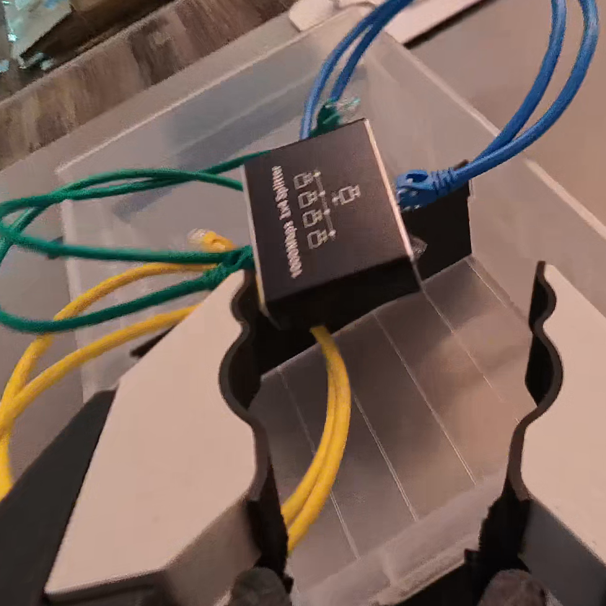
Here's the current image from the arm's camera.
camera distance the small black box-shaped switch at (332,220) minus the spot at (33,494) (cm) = 12.9
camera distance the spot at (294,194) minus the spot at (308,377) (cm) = -8.8
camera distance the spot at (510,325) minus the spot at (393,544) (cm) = 7.4
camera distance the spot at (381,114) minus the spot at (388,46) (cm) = 6.1
